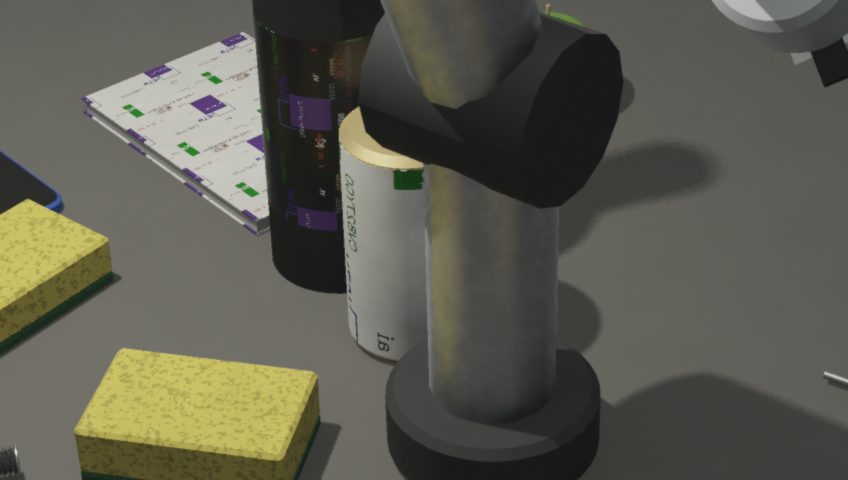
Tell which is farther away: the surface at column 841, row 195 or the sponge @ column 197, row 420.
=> the surface at column 841, row 195
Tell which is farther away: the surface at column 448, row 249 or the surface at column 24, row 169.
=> the surface at column 24, row 169
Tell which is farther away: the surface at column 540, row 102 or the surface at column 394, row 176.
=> the surface at column 394, row 176
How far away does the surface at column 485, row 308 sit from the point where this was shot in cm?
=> approx. 90.3 centimetres
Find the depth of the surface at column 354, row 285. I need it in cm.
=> approx. 102.2 centimetres
